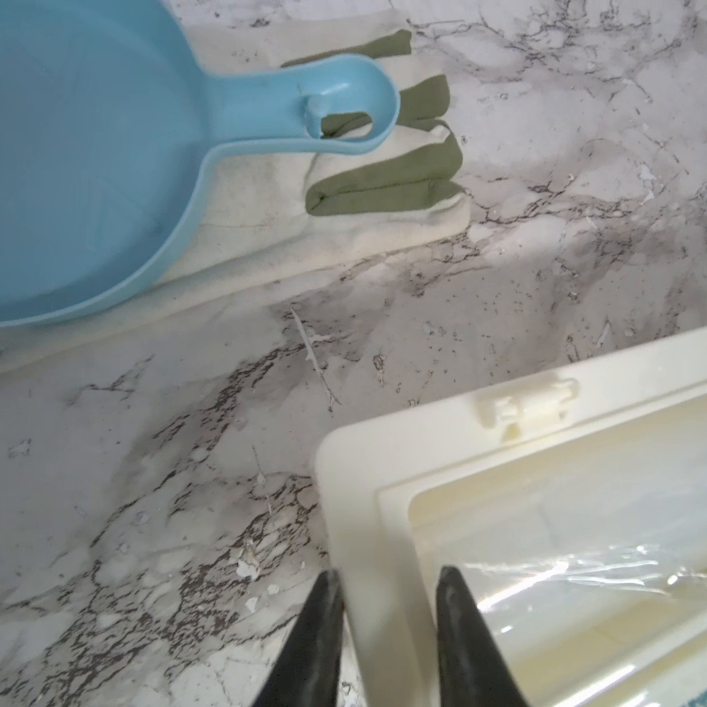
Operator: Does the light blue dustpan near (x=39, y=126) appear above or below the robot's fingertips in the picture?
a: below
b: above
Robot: b
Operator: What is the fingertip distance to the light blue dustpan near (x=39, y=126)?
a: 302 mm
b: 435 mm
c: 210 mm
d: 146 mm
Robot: c
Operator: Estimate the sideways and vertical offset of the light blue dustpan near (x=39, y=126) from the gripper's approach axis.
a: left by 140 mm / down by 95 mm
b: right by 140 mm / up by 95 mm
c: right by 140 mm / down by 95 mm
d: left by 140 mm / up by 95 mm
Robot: d
